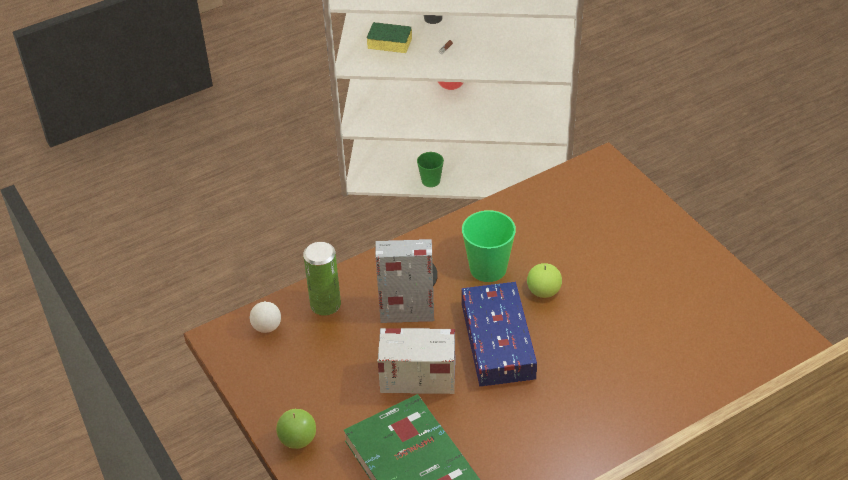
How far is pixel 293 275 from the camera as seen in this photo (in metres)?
3.415

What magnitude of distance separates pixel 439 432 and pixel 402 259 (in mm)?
286

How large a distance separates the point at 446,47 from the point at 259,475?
47.68 inches

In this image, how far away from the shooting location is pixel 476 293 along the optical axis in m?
2.163

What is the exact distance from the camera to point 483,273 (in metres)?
2.220

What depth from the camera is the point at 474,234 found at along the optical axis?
7.351 ft

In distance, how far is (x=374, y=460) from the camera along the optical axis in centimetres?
194.7

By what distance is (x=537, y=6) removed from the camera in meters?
3.165

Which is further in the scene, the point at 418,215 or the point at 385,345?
the point at 418,215

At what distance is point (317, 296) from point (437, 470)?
0.392 meters

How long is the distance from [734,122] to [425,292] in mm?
1960

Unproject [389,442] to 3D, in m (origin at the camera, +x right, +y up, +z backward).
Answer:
(-0.053, -0.311, -1.969)

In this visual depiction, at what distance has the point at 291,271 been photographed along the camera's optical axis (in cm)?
342.6

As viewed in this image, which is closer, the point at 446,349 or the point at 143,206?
the point at 446,349

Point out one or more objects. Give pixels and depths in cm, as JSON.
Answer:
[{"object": "ball", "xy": [265, 317], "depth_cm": 213.5}]

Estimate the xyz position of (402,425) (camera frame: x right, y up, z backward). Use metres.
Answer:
(-0.033, -0.288, -1.991)

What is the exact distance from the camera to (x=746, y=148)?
3.720 metres

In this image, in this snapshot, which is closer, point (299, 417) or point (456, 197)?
point (299, 417)
